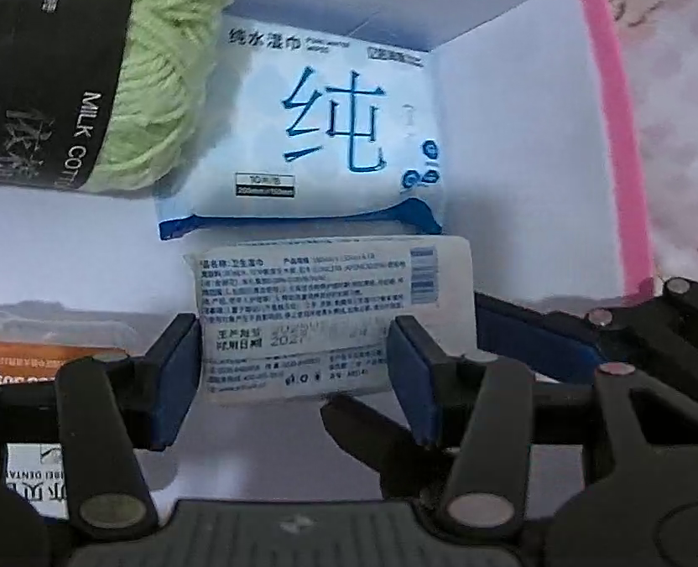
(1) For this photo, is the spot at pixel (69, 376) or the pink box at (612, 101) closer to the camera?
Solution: the spot at pixel (69, 376)
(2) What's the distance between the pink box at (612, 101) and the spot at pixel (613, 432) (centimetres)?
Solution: 14.7 centimetres
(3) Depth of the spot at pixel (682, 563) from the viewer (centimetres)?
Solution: 5.5 centimetres
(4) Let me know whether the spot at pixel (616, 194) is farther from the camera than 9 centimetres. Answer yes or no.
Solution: yes
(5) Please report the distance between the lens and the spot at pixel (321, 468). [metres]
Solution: 0.229 metres
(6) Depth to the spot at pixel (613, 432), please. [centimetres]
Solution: 8.0 centimetres
